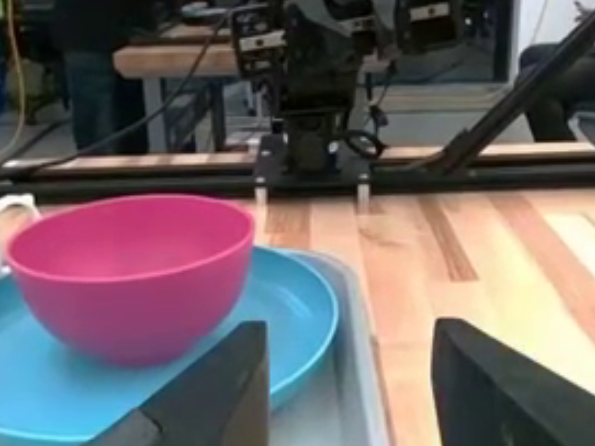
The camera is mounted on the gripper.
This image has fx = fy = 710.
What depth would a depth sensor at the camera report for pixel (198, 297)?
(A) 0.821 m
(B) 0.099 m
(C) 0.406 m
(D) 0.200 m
(C)

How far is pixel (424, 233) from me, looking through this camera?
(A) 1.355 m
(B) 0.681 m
(B)

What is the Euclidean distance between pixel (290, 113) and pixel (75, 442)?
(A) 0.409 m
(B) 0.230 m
(A)

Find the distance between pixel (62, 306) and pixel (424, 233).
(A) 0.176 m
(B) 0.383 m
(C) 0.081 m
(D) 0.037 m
(B)

